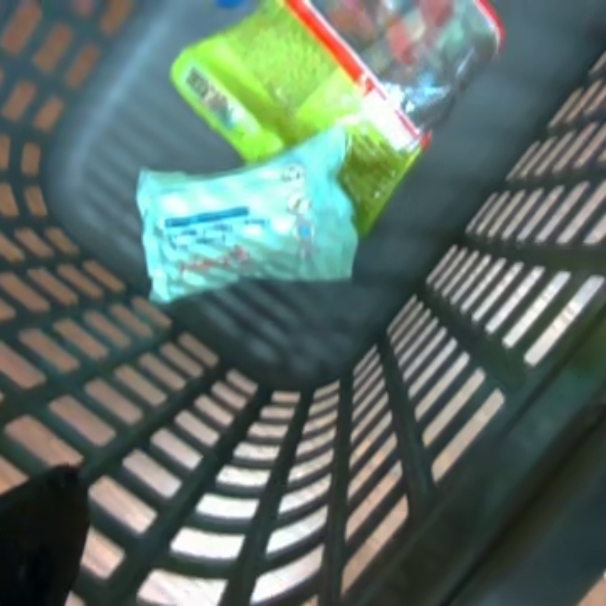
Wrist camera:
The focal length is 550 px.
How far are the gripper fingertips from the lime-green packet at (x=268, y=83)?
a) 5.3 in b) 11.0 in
b) 11.0 in
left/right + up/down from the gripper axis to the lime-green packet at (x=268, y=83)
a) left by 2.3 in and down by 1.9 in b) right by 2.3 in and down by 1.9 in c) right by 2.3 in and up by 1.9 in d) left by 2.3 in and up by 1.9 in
d) left by 2.3 in and up by 1.9 in
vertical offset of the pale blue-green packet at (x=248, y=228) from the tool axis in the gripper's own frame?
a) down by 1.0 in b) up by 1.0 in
a) down by 1.0 in
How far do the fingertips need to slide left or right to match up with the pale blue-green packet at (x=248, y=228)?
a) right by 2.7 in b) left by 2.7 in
b) left by 2.7 in
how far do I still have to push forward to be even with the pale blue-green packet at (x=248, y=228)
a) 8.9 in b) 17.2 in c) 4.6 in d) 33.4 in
a) 8.9 in
